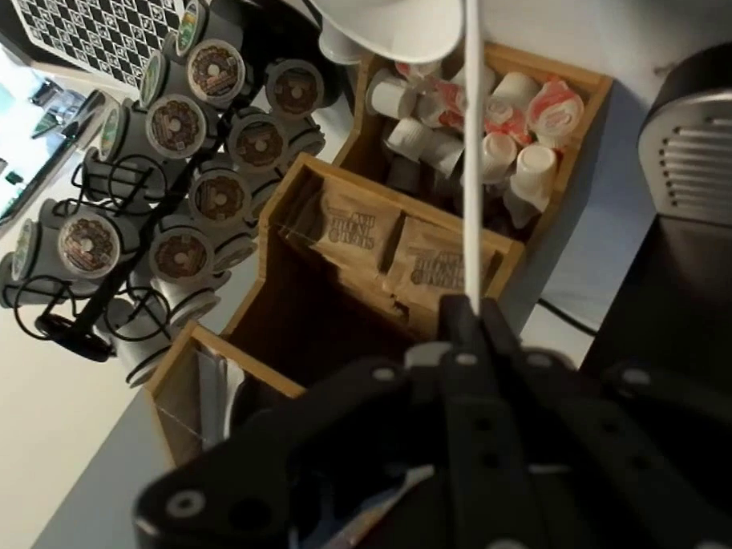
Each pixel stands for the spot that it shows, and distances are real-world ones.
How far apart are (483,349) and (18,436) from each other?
1152 millimetres

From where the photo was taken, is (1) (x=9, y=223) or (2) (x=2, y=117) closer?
(1) (x=9, y=223)

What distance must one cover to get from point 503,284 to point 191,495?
27.9 cm

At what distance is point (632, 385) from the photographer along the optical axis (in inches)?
4.64

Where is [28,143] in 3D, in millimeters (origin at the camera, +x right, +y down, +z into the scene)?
(-663, -257, 1149)

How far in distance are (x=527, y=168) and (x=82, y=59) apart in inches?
24.32

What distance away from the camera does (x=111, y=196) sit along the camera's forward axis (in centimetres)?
51.2

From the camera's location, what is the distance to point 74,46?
739mm

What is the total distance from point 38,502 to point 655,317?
3.392ft

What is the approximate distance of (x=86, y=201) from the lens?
0.516m

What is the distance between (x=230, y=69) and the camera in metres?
0.481

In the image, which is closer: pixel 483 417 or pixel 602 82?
pixel 483 417

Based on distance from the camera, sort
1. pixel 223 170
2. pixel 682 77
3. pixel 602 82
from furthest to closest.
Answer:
pixel 223 170 → pixel 602 82 → pixel 682 77

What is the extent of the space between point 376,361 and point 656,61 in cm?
32.0

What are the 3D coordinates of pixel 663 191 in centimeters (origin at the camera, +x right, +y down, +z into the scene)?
(19.5, -5.5, 38.8)

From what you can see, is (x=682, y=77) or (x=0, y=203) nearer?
(x=682, y=77)

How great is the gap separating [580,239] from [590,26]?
295 millimetres

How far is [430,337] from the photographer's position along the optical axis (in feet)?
1.402

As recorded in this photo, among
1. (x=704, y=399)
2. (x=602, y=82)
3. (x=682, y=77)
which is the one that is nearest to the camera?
(x=704, y=399)

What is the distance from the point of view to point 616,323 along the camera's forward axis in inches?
14.92

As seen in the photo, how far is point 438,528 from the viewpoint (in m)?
0.083

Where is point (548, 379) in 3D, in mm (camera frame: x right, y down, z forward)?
(37, 22, 121)

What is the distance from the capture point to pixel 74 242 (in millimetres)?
449
